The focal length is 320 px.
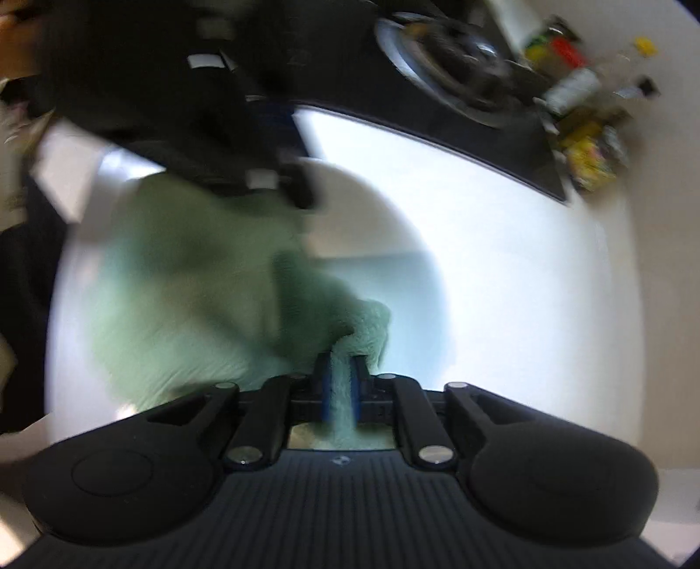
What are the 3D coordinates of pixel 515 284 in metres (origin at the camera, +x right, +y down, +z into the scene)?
(0.169, 0.001, 0.279)

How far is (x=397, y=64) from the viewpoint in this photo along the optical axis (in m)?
0.290

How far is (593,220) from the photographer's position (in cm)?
36.1

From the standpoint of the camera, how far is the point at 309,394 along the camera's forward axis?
9.5 centimetres

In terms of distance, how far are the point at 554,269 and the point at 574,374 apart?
124mm

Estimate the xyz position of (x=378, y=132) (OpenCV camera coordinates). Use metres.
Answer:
(0.035, -0.132, 0.265)

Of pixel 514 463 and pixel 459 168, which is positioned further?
pixel 459 168

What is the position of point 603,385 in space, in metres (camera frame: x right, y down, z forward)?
(0.348, 0.135, 0.304)

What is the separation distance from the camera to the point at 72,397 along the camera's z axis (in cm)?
15.2

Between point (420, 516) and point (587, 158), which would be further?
point (587, 158)

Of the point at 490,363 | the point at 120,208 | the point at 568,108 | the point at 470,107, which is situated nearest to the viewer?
the point at 120,208

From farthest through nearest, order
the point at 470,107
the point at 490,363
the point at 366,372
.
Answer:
the point at 470,107
the point at 490,363
the point at 366,372

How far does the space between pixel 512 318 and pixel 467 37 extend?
33.6 centimetres

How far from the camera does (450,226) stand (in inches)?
10.53

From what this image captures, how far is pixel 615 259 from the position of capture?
33.8cm

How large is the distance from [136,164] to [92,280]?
9.1 centimetres

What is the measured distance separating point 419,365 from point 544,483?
0.196m

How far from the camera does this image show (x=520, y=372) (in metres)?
0.262

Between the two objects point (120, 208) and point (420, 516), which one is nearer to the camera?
point (420, 516)

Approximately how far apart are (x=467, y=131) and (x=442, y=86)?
60mm

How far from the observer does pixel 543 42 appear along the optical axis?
0.370 m

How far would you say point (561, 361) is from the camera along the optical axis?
0.284m

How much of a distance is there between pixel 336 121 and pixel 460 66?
0.577 feet
